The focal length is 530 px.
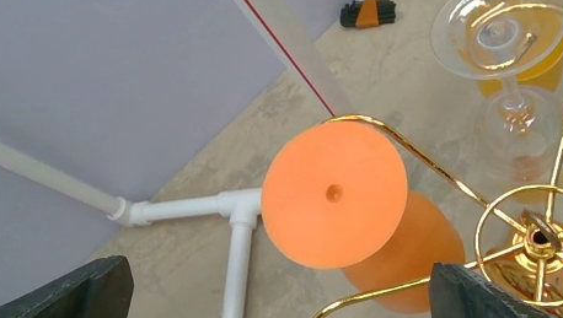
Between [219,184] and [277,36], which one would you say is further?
[219,184]

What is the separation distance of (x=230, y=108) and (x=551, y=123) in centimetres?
47.8

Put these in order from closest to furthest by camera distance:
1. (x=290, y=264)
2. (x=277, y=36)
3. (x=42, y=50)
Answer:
(x=277, y=36), (x=42, y=50), (x=290, y=264)

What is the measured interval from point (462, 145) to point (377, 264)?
38.7 centimetres

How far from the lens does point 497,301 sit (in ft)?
0.316

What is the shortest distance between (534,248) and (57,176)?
547 millimetres

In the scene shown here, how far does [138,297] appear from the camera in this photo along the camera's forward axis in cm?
69.8

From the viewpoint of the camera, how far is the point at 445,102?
2.062 ft

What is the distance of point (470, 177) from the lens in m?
0.578

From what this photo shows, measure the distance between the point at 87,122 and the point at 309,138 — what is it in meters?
0.439

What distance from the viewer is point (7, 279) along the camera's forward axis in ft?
2.317

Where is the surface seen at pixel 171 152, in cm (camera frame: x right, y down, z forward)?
(-15.1, -0.8, 73.5)

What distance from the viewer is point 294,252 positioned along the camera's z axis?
251mm

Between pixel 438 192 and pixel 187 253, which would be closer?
pixel 438 192

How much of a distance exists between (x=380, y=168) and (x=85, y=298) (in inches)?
6.63

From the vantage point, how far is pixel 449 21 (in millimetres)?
287

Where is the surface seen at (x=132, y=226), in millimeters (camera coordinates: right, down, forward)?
(-209, 95, 748)

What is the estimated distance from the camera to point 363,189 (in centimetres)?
25.1

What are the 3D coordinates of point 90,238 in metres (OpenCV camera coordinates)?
(-0.265, 0.111, 0.742)

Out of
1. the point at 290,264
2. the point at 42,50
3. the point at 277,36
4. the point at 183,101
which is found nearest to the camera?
the point at 277,36

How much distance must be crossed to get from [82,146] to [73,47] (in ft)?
0.440

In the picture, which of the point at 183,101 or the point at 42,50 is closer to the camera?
the point at 42,50

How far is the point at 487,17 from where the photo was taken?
27.1cm
